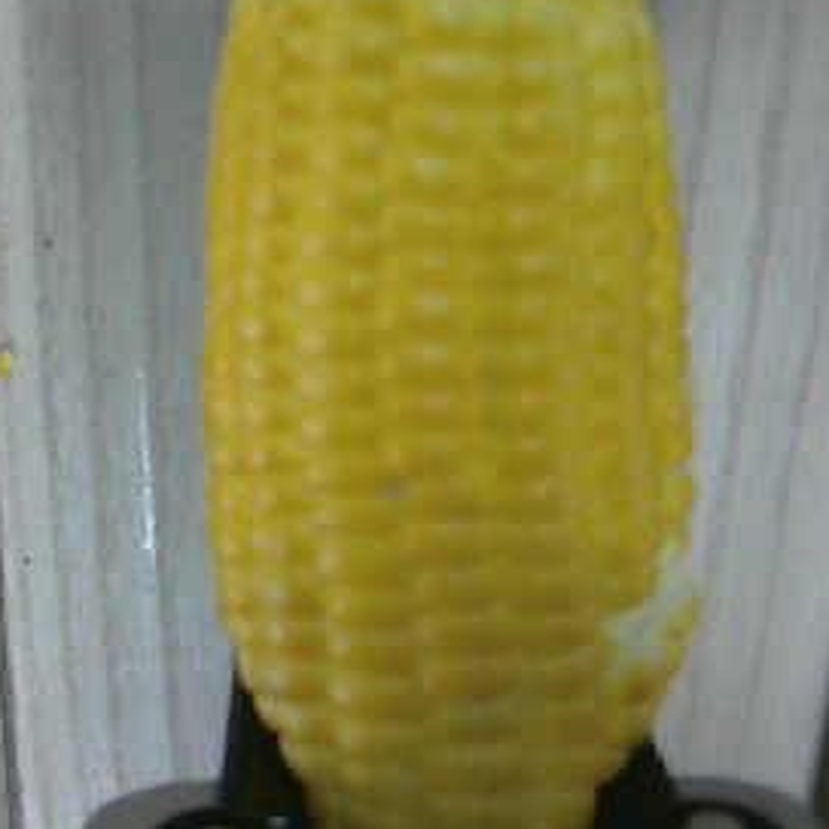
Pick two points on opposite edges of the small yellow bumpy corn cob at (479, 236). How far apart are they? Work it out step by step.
True size ≈ 4.3 cm
Endpoints: (209, 241), (678, 234)
Size in the image = sqrt((678 - 209)^2 + (241 - 234)^2) = 469 px
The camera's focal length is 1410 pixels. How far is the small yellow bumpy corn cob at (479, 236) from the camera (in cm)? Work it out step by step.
Distance = focal length * true size / size in the image = 1410 * 4.3 / 469 = 12.9 cm
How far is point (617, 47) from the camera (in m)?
0.124
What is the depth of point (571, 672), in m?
0.122
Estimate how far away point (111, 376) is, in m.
0.201
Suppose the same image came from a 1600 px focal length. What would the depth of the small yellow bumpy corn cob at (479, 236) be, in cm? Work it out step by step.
Distance = focal length * true size / size in the image = 1600 * 4.3 / 469 = 14.7 cm
